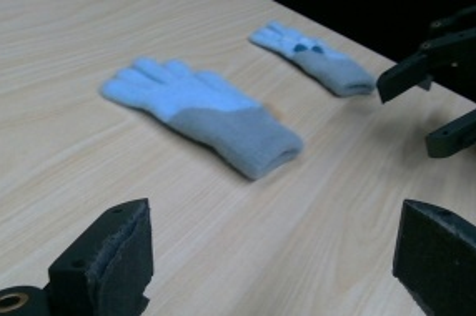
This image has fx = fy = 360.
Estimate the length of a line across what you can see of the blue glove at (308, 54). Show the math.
True size: about 12.9 cm
Edge pixels: (265, 27), (368, 92)
Size in pixels = sqrt((368 - 265)^2 + (92 - 27)^2) = 122 px
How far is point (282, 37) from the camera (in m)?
0.371
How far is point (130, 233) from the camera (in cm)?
8.2
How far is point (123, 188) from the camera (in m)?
0.187
